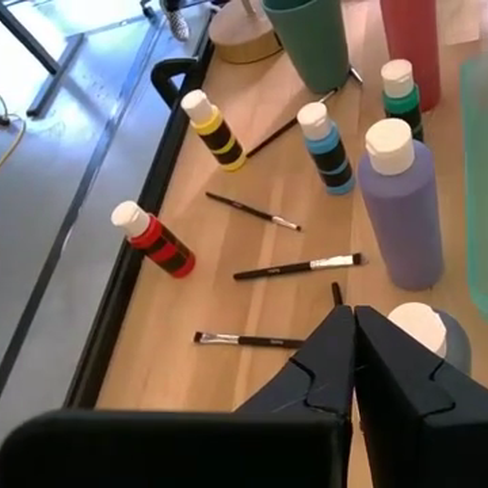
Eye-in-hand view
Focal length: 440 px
(1) Measured horizontally, which is nearer the left border of the photo: the green cup at (307,21) or the yellow striped bottle at (210,126)?
Solution: The yellow striped bottle
(2) If this photo is mirrored horizontally, which side of the green cup at (307,21) will the white cylinder at (388,136) be on, left or right?
Solution: Left
(3) Treating the picture as a map oriented with north at the top, which is further south: the yellow striped bottle at (210,126) or the green cup at (307,21)?
Solution: The yellow striped bottle
(4) Towing the yellow striped bottle at (210,126) and the white cylinder at (388,136) away from the lens together, is the white cylinder at (388,136) the trailing one?
Solution: Yes
(5) If the camera image were flipped horizontally, on which side of the white cylinder at (388,136) would the yellow striped bottle at (210,126) appear, right or left?
Solution: Right
